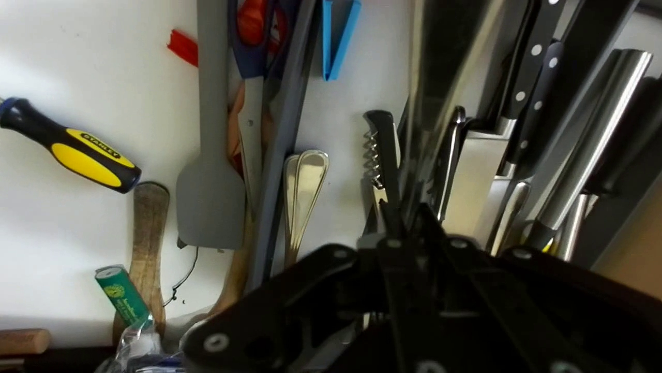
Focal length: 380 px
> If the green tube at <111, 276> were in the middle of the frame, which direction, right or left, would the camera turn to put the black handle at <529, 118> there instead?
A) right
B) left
A
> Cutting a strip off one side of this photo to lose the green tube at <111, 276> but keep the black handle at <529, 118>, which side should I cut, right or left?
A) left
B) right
A
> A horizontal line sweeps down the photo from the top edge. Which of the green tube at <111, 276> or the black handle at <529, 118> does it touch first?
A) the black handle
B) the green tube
A
